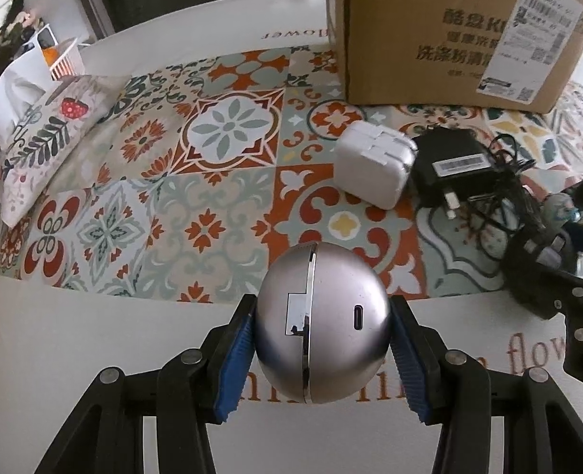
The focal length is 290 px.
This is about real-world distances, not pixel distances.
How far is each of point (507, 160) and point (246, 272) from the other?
22.1cm

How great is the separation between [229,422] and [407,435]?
97mm

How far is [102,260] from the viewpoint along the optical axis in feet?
0.644

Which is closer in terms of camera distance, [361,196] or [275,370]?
[275,370]

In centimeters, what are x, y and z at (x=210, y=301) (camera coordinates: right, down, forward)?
(-5.0, 3.9, 17.2)

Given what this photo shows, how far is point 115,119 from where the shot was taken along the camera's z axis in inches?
11.12

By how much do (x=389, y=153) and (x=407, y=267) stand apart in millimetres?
68

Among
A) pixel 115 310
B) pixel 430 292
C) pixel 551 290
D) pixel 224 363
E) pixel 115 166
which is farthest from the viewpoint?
pixel 115 166

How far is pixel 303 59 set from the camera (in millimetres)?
278

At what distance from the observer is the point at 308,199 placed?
0.194 meters

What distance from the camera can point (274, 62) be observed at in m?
0.282

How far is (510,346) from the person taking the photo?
0.131m

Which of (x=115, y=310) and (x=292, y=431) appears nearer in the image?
(x=292, y=431)

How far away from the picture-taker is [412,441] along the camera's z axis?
120mm

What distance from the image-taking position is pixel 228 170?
0.708 ft

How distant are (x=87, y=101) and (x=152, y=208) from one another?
0.195 metres

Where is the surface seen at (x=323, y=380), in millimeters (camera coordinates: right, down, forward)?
(10, 48, 90)

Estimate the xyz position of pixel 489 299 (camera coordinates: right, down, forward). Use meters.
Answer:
(0.119, 0.039, 0.147)

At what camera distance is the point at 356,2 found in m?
0.139

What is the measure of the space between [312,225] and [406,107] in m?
0.141

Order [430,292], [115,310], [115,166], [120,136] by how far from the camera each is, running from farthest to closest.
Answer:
[120,136] → [115,166] → [115,310] → [430,292]

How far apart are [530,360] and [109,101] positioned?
0.471 meters
